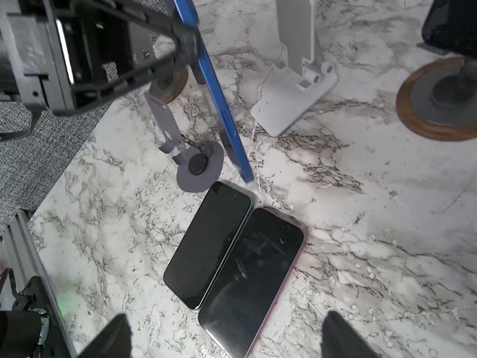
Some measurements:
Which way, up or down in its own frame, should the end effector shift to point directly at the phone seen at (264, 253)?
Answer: down
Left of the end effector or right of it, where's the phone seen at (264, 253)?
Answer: right
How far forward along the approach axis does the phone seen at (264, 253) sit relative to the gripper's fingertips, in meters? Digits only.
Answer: 0.163
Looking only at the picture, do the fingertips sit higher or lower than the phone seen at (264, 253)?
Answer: lower
